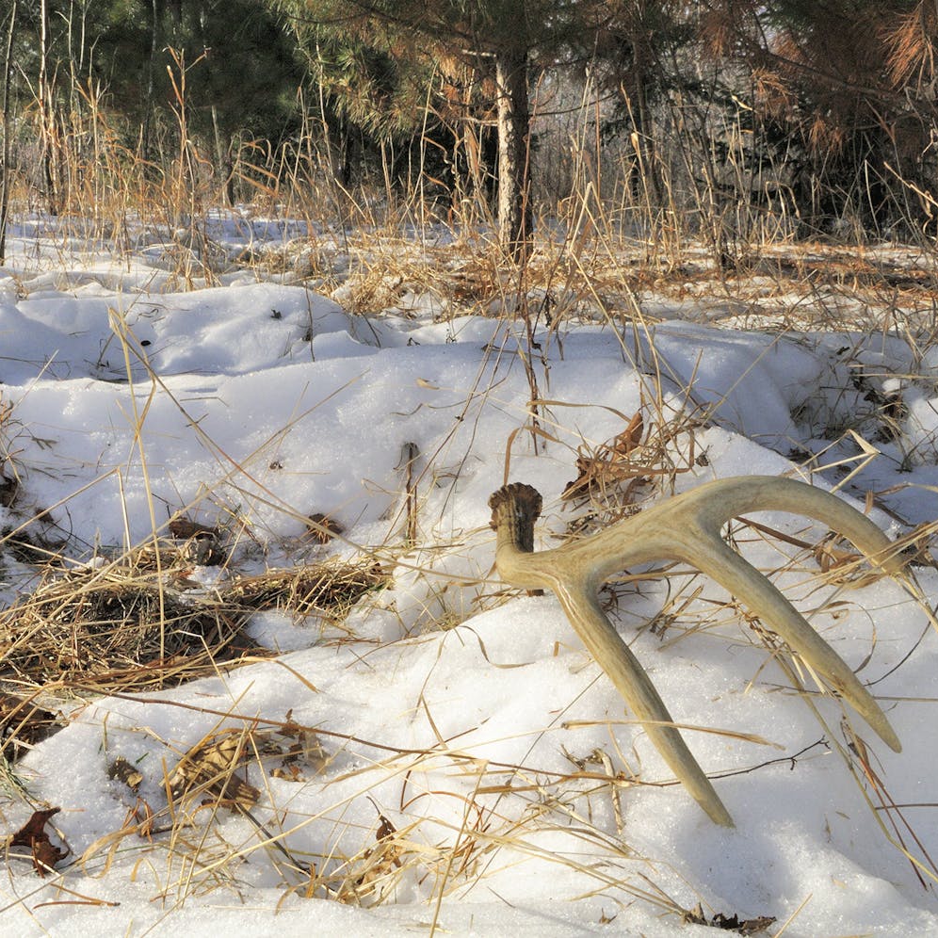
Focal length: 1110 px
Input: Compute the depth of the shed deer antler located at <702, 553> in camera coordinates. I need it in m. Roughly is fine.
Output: 0.87 metres
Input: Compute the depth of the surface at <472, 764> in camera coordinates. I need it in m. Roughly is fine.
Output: 0.86 metres
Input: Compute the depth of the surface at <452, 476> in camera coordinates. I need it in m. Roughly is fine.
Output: 1.27 metres
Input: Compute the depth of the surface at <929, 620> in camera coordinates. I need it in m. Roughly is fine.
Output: 0.90 metres
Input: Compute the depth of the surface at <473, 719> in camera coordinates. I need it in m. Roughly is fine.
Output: 0.91 metres
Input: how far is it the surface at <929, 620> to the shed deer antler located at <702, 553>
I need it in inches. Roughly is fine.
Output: 8 inches
